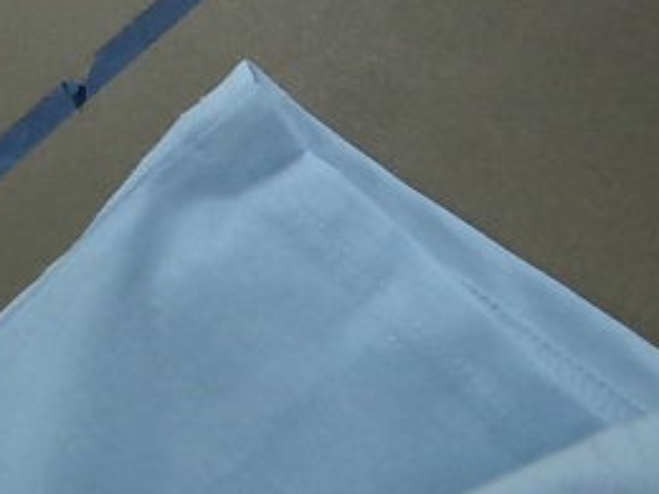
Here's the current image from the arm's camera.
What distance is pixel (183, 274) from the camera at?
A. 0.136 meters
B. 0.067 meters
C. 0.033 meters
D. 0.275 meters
D.
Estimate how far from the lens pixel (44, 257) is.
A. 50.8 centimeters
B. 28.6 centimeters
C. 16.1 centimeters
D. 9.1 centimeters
B.
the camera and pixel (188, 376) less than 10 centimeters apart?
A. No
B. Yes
A.
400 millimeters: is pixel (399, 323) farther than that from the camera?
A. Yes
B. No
B.
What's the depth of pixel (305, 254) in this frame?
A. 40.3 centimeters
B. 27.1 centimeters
B.
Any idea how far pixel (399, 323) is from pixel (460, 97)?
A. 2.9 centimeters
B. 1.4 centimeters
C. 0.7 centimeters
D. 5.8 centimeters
D.
